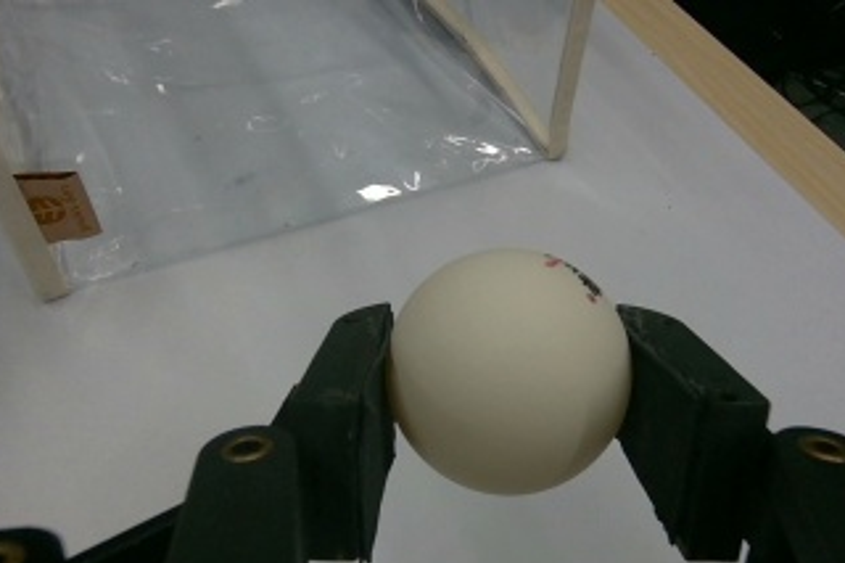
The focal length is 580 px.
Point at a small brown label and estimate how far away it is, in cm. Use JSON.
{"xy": [59, 210], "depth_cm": 19.5}
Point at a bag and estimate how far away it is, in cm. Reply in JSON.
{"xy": [254, 120], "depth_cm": 29.1}
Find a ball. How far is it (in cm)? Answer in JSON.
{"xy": [505, 371], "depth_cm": 7.8}
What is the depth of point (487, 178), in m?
0.29
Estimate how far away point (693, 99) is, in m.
0.36
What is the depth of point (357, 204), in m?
0.27
